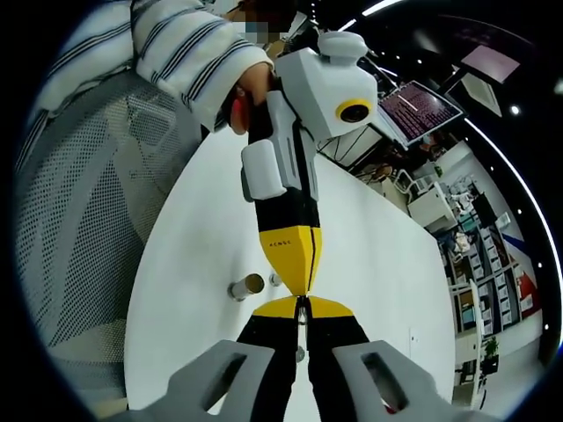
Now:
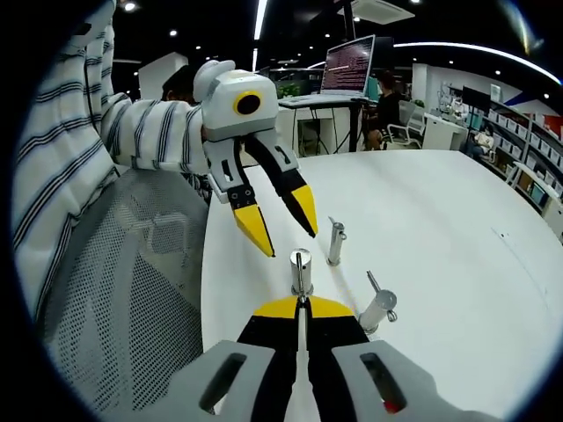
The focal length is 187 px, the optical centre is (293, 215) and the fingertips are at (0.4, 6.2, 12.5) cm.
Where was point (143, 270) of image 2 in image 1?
[106, 185]
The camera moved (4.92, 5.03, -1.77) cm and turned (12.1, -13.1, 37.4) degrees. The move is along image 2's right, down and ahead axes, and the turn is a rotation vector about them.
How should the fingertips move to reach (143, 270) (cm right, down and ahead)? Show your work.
In image 1: (106, 185)
Lens distortion: too large to triangulate
Depth ~ 17.5 cm
Right of the camera ~ -19.3 cm
Down from the camera ~ 7.1 cm
Offset = (right, down, depth) - fingertips = (-19.3, 7.1, 17.5) - (0.4, 6.2, 12.5) = (-19.7, 0.9, 5.0) cm
Would closing now pinch that exact spot? no
